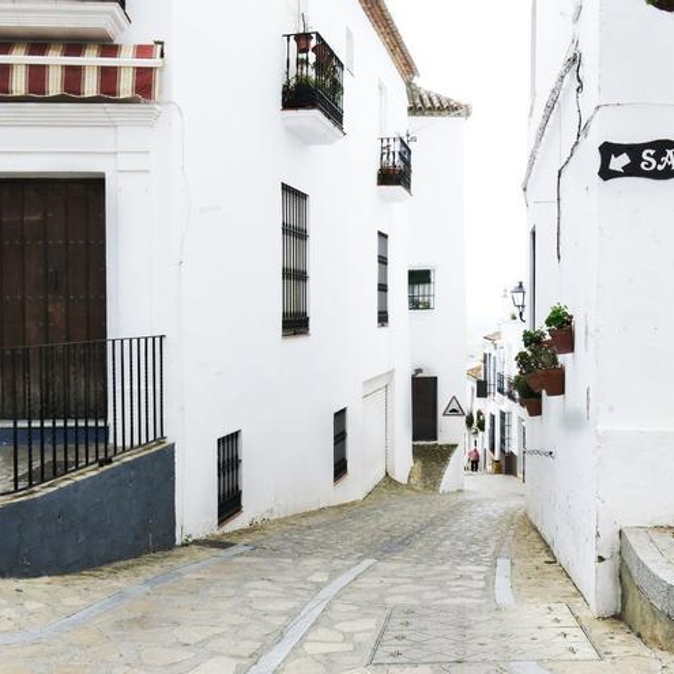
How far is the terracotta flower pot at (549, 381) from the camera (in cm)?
716.4
